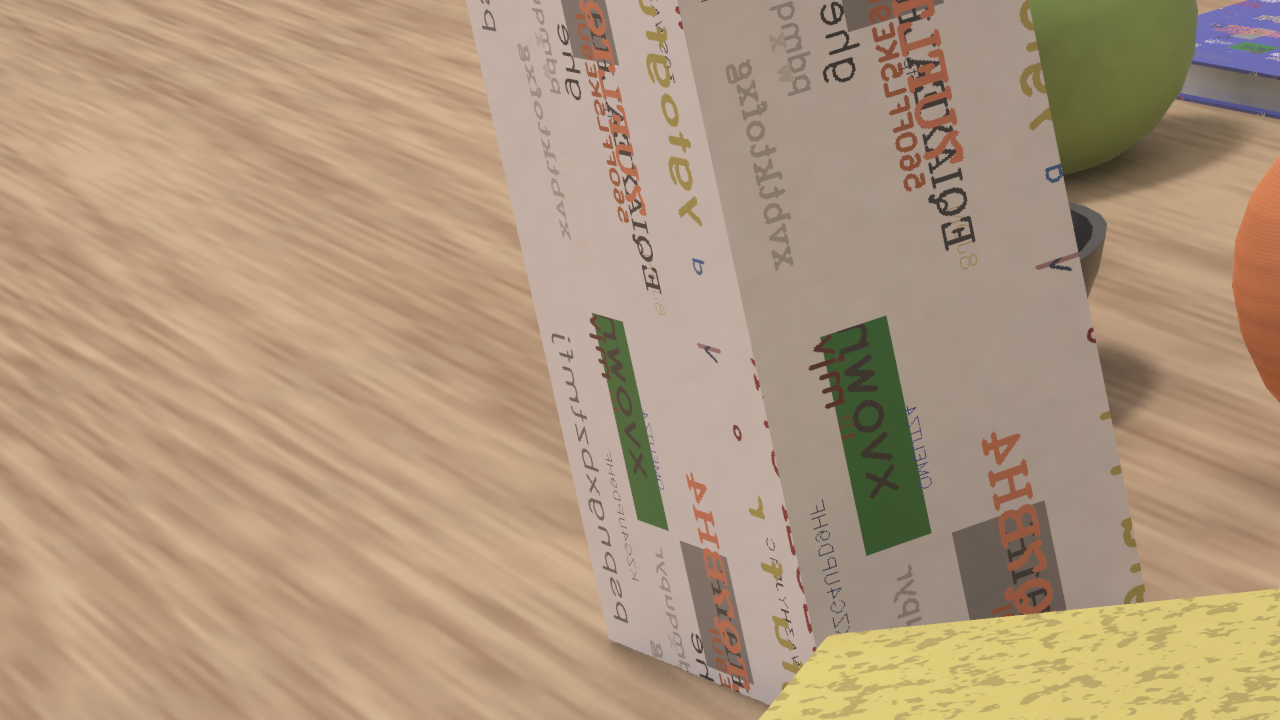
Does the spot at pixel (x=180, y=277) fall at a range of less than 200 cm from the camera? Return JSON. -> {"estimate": true}
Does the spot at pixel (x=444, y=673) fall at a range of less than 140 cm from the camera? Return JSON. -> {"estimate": true}
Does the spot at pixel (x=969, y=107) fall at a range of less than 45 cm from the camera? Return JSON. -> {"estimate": false}
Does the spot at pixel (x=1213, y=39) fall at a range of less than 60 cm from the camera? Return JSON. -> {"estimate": false}
